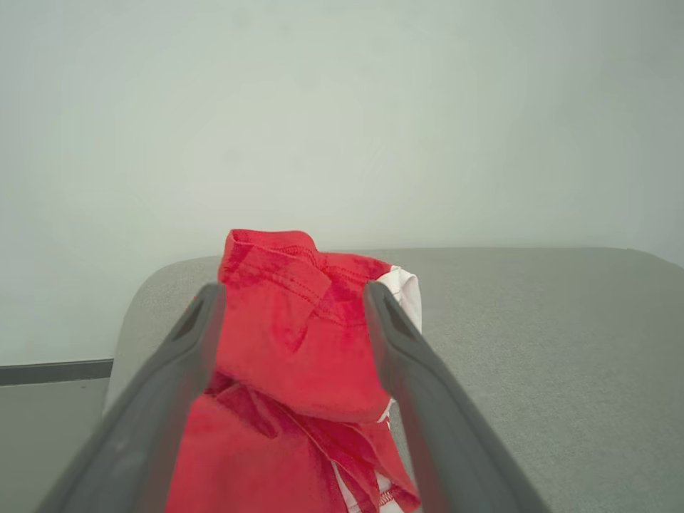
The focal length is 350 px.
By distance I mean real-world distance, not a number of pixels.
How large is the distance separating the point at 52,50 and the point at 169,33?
0.454 feet

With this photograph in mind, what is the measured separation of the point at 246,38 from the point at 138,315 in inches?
14.42

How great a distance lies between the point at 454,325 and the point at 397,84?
33.2 cm

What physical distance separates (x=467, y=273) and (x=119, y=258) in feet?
1.82

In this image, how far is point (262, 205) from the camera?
0.56m

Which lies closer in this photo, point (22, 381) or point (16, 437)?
point (16, 437)

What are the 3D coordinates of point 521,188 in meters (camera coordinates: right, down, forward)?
(0.309, -0.117, 0.649)

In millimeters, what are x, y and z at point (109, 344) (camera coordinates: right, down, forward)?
(-457, 171, 629)

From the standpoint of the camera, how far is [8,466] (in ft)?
1.55

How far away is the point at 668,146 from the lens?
676mm

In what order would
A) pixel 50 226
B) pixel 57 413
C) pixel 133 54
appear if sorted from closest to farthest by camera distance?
pixel 133 54 < pixel 50 226 < pixel 57 413

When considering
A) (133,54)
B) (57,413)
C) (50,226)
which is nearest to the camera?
(133,54)

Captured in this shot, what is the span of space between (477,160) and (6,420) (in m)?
0.93

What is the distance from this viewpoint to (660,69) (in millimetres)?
585

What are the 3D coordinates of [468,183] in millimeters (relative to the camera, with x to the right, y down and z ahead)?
(208, -122, 619)

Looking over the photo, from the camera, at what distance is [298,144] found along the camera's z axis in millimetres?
518

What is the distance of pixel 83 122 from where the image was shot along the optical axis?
0.43 m

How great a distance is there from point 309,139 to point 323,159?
0.04 meters

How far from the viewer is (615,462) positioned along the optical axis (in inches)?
11.47

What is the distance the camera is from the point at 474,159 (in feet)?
1.95

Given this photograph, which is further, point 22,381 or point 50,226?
point 22,381

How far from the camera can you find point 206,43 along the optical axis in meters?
0.42

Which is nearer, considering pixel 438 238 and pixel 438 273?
pixel 438 273
